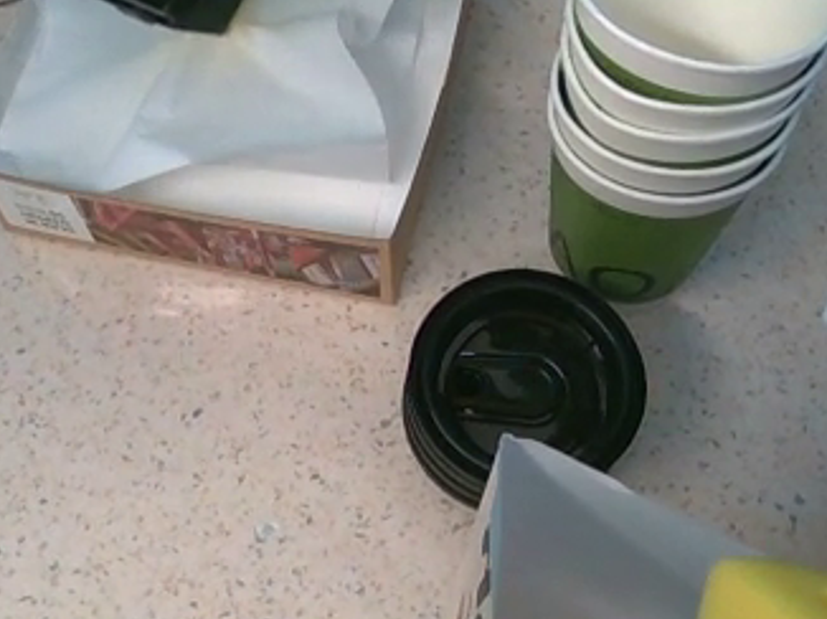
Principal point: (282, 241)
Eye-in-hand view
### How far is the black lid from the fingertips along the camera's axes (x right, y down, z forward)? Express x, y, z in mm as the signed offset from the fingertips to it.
(96, 12, 310)

